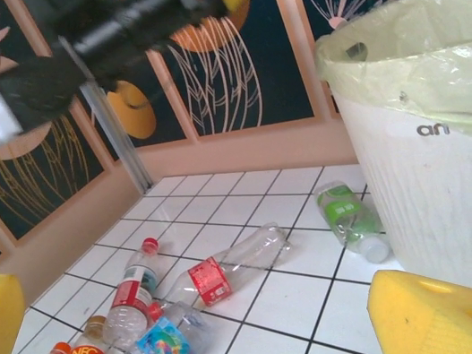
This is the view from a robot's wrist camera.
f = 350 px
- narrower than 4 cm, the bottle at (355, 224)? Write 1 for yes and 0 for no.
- 0
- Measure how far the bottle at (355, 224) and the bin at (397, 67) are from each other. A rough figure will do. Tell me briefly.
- About 29 cm.
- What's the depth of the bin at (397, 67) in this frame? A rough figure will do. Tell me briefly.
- Looks like 28 cm.
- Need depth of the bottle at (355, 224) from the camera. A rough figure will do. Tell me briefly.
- 51 cm.
